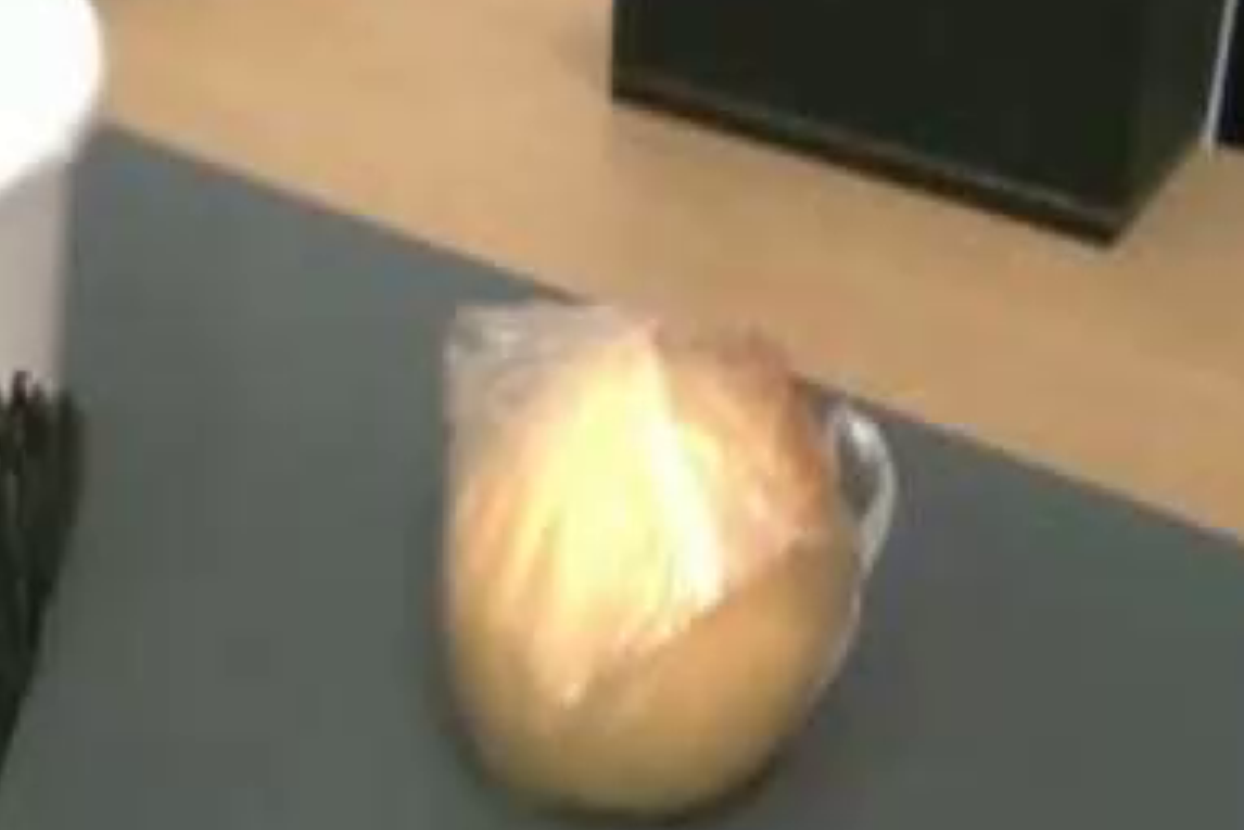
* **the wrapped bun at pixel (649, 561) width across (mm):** 83
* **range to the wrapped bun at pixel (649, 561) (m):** 0.280
